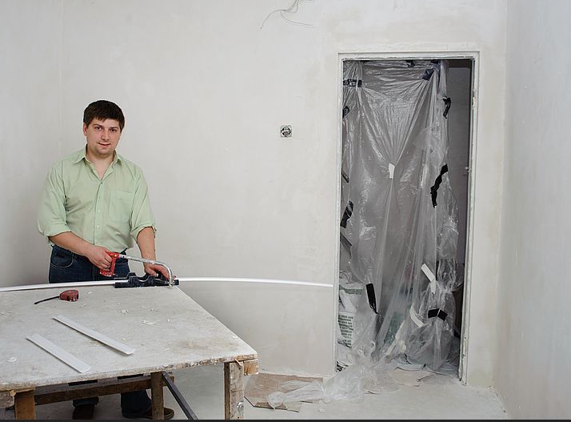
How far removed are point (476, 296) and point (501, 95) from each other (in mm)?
1087

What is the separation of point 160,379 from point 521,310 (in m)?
1.64

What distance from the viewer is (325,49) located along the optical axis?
10.1 ft

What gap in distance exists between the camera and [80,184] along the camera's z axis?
8.01 feet

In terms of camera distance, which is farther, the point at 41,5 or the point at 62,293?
the point at 41,5

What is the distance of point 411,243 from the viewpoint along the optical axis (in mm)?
3346

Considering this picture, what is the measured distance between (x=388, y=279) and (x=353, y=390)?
2.57 ft

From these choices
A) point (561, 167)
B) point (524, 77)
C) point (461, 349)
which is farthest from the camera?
point (461, 349)

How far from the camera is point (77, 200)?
244 cm

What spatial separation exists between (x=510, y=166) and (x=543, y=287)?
783 mm

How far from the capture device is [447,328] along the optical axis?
129 inches

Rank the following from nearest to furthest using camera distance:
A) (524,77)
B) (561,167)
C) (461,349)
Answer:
(561,167)
(524,77)
(461,349)

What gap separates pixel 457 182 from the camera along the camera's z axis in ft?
12.5

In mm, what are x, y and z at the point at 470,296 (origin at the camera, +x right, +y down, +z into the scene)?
(1015, 470, 3014)

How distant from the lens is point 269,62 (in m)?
3.11

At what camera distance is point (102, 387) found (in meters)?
2.16

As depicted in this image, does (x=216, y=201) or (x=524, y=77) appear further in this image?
(x=216, y=201)

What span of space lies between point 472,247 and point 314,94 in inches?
47.9

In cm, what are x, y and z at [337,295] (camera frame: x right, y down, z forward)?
(30, 49, 318)

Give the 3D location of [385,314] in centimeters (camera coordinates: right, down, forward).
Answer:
(62, 63, 336)

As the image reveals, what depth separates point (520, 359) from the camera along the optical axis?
2517 millimetres

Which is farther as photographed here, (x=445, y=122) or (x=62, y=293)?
(x=445, y=122)

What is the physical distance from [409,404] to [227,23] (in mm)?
2306
